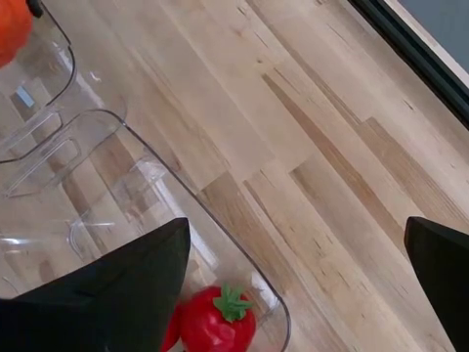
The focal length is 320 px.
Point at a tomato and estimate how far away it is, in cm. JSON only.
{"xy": [219, 323], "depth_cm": 27.1}
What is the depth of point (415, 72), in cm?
35.7
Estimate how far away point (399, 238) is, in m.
0.330
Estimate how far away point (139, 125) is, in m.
0.378
